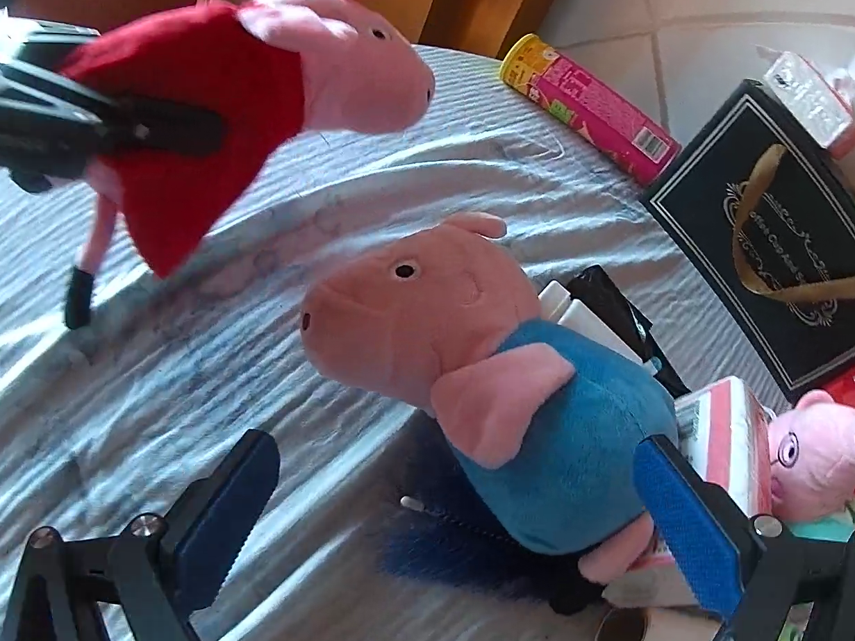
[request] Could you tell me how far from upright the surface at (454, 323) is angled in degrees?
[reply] 70
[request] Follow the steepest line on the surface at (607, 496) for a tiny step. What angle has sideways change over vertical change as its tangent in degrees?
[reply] 52
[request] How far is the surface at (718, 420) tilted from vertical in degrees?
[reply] 19
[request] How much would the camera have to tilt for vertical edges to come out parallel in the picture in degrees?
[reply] 58
